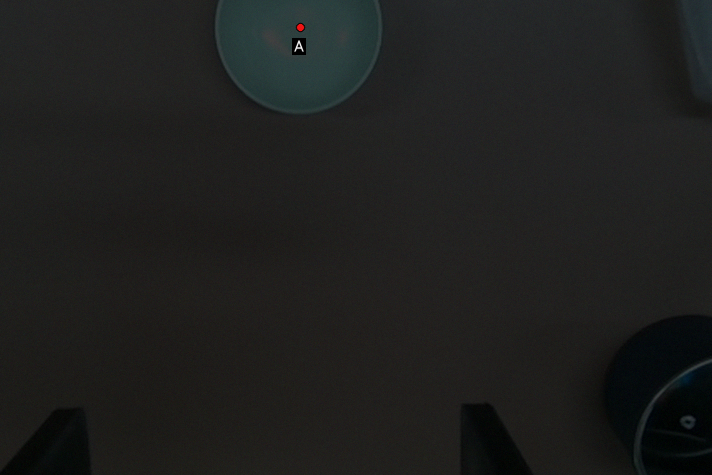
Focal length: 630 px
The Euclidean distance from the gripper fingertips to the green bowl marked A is 43.7 cm.
